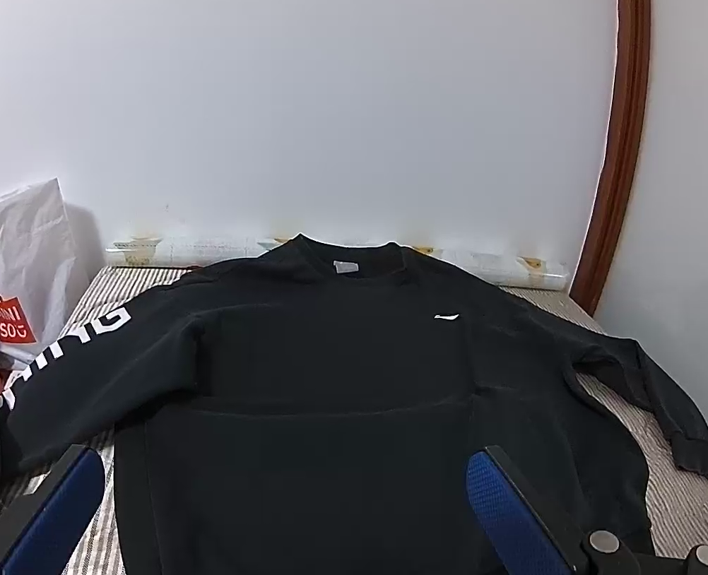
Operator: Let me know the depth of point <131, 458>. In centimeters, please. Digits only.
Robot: 31.8
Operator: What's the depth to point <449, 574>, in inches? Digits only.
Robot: 10.5
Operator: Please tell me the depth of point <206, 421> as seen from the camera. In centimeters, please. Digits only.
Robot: 36.9
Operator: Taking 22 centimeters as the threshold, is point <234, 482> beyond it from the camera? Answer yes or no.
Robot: Yes.
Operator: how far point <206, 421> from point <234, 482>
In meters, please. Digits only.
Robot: 0.079
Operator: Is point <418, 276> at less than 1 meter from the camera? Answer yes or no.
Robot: Yes.
